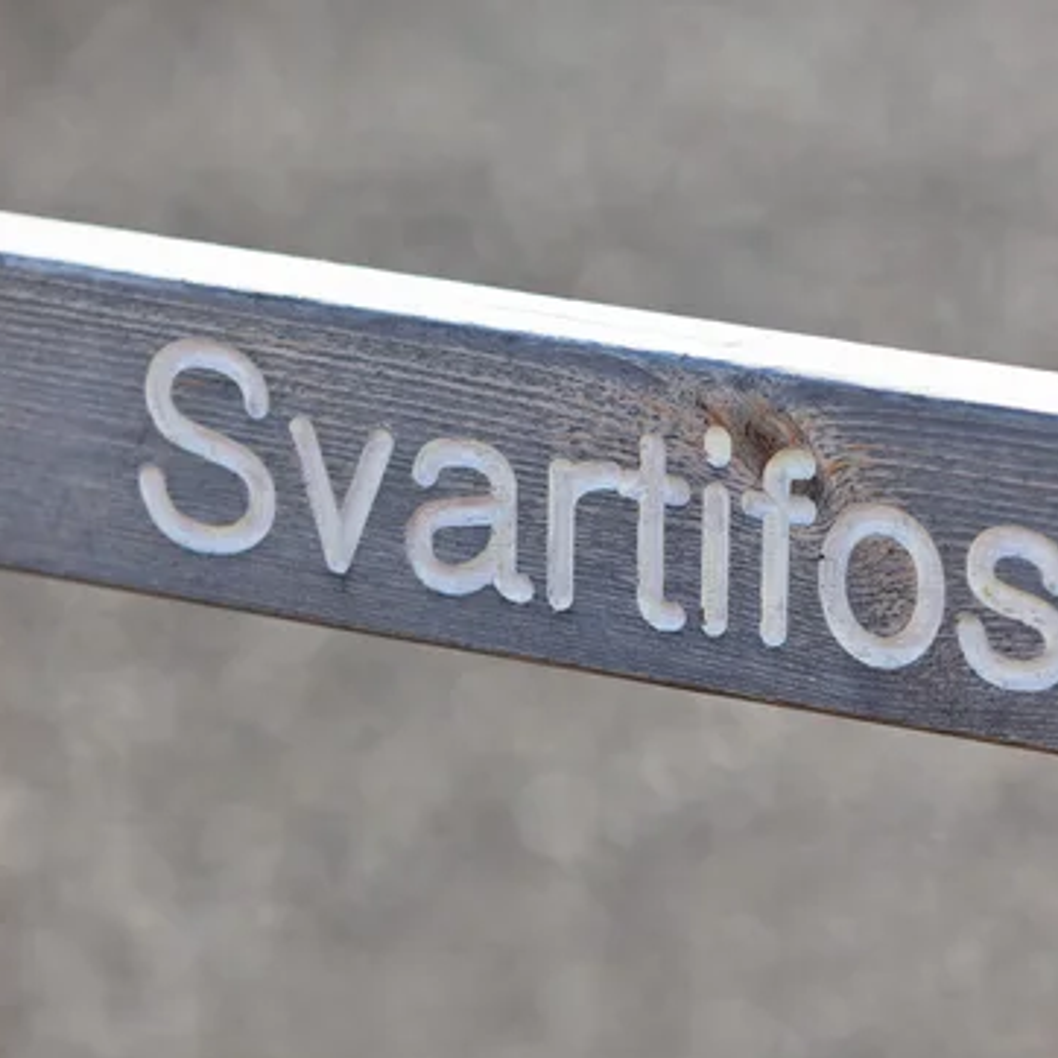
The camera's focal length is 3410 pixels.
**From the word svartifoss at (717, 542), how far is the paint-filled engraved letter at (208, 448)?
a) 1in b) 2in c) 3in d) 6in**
d

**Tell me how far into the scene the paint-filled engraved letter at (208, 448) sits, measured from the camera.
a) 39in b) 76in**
a

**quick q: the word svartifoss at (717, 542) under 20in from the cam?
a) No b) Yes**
a

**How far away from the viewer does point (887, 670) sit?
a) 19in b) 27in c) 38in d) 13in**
c

